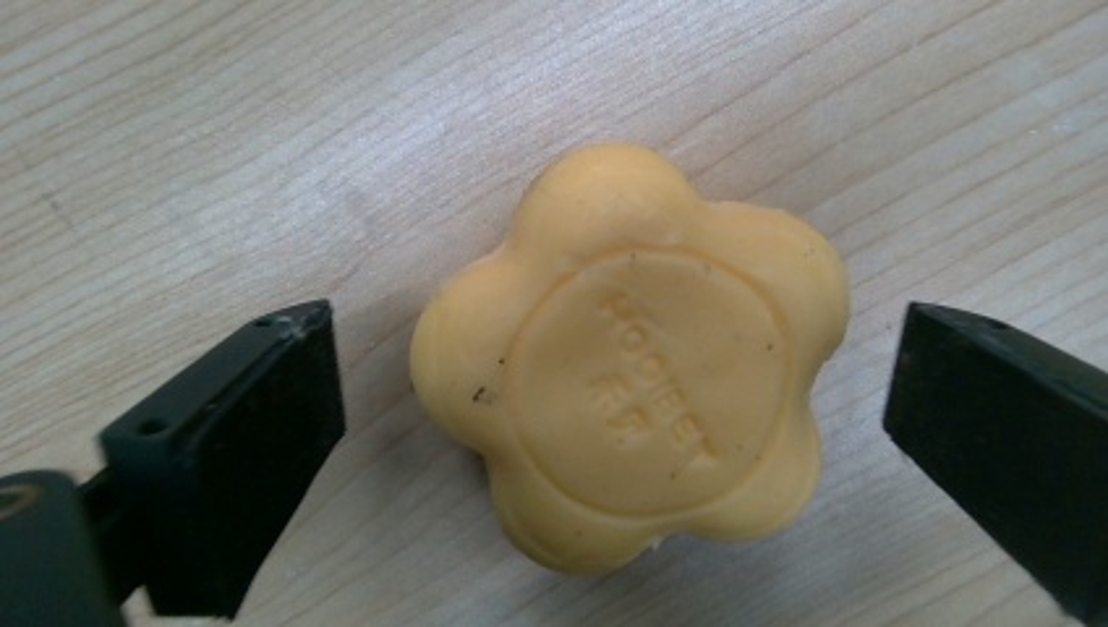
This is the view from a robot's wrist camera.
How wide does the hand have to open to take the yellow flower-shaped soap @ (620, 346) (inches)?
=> ~2.4 in
